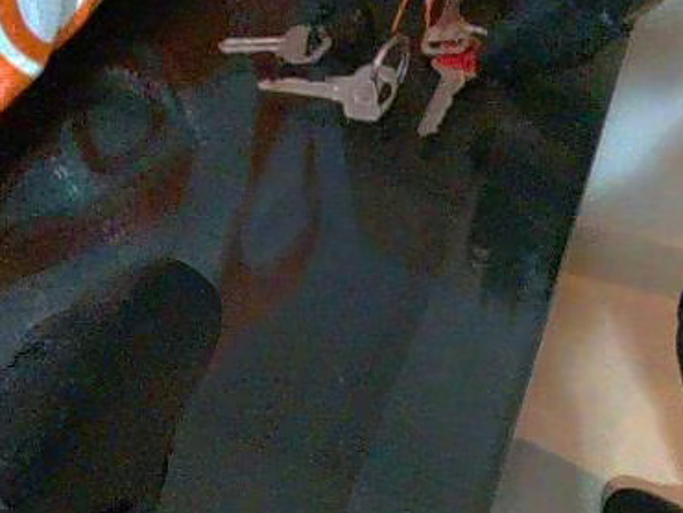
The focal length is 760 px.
Nearer to camera: the spot at pixel 268,2, or the spot at pixel 515,69? the spot at pixel 515,69
Measure how far the spot at pixel 50,96 and the spot at pixel 495,406 are from each other. (in inches) A rough figure will do. I get 8in.
Which of these two is further from the camera: the spot at pixel 495,406, the spot at pixel 157,146? the spot at pixel 157,146
The spot at pixel 268,2 is how far from the spot at pixel 157,146? (in inches) A rough figure will do. 3in or so.
What depth would a depth sensor at the camera report for the spot at pixel 157,172? (in inches) A rough figure will do. Its depth is about 11in.
Find the depth of the spot at pixel 50,96. (in inches) A rough figure will do. About 12in.
Can you estimate how far the spot at pixel 183,161 is from the spot at pixel 515,69? (in inches) A rough figure will do. Around 5in.
